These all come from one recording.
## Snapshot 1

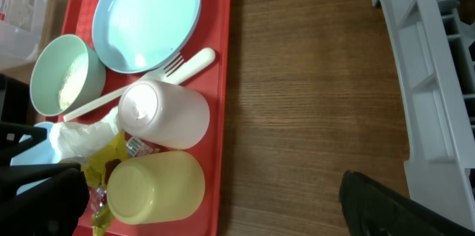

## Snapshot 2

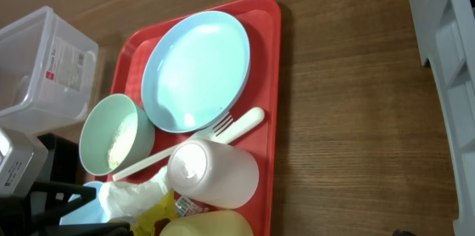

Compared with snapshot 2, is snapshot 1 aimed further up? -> no
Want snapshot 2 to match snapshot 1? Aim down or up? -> down
